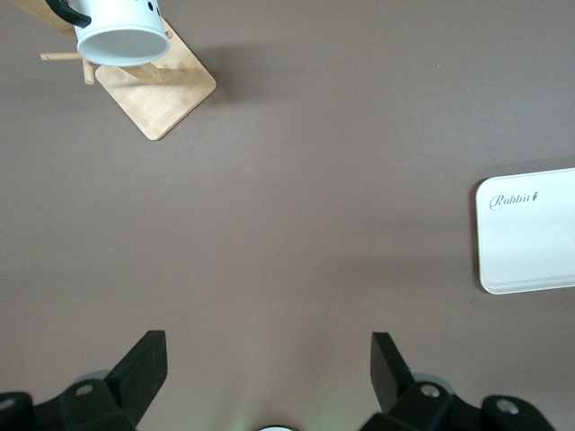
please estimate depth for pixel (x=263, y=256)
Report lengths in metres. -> 0.66
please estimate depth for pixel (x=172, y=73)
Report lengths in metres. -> 0.61
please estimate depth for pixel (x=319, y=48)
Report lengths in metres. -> 0.61
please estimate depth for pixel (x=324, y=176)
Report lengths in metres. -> 0.64
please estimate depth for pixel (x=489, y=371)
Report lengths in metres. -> 0.68
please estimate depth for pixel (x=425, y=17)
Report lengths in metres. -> 0.60
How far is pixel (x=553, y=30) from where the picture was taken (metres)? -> 0.60
